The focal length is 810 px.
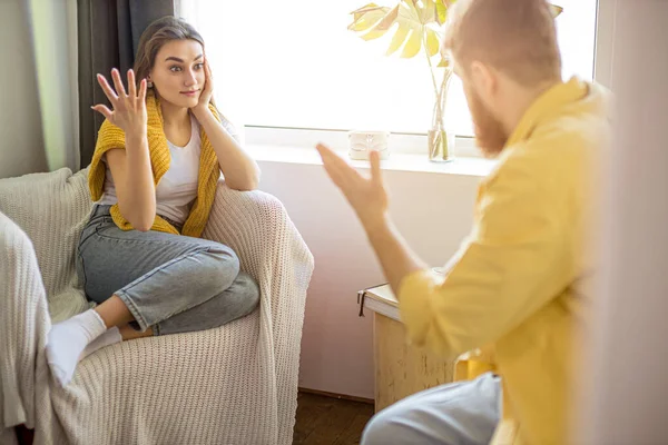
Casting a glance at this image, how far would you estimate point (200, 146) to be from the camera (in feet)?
6.66

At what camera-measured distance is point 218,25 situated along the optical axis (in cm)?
234

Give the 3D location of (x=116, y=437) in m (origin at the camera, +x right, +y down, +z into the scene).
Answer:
(-0.44, 0.44, 1.65)

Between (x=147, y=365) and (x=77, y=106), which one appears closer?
(x=147, y=365)

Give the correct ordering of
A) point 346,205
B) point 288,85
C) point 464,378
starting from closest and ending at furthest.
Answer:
point 464,378
point 346,205
point 288,85

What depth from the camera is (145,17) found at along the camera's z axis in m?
2.23

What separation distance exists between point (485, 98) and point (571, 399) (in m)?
0.49

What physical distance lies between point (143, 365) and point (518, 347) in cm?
94

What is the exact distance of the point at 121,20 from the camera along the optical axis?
226 centimetres

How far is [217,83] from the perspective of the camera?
7.63 feet

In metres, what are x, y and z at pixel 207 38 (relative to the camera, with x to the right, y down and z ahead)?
(-0.36, -0.53, 2.32)

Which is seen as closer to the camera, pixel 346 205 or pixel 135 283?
pixel 135 283

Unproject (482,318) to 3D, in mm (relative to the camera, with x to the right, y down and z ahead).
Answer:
(162, 105, 879)

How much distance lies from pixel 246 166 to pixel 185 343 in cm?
49

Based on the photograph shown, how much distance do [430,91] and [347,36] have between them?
315mm

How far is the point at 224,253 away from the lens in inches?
70.6

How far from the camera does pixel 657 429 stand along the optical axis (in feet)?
1.96

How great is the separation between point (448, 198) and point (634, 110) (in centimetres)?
148

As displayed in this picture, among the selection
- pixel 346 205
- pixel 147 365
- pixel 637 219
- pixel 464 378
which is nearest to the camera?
pixel 637 219

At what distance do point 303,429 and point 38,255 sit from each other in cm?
80

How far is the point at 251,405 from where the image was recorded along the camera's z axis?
5.94ft

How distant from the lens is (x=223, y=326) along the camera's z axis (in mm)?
1776

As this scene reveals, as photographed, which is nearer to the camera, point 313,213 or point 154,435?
point 154,435
